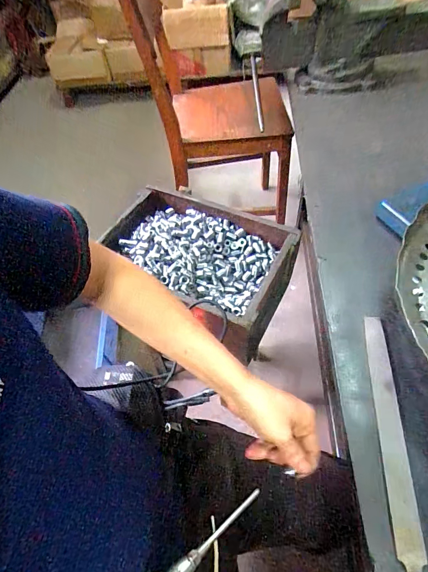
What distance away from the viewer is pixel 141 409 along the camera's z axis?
1.498 ft

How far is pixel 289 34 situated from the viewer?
2.635 ft

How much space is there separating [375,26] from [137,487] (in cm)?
99.5

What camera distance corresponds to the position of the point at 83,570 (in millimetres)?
311

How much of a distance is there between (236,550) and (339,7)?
0.950m

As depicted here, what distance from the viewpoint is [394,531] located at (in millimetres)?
304

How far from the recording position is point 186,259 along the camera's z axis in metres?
0.634

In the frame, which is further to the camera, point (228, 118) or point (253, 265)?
point (228, 118)

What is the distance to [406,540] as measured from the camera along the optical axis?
0.976 feet

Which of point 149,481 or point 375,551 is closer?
point 375,551

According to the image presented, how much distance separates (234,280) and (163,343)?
304 millimetres

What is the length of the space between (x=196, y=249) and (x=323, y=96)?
0.524 meters

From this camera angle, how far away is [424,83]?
870 mm

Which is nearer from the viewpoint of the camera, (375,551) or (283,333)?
(375,551)

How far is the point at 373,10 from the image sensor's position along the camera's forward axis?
28.25 inches

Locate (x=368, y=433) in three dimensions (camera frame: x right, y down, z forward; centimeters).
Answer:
(16.4, 15.7, 35.9)

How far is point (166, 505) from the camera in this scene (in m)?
0.399

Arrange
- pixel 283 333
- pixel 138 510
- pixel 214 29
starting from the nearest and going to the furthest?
pixel 138 510, pixel 283 333, pixel 214 29

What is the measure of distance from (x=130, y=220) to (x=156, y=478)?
502 mm

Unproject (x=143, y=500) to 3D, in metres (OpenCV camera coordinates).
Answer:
(-0.084, 0.252, 0.387)

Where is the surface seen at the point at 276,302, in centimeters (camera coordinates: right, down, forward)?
(12.5, 3.4, 68.9)

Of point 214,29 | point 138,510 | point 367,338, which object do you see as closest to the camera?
point 138,510

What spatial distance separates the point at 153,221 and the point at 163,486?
48.4cm
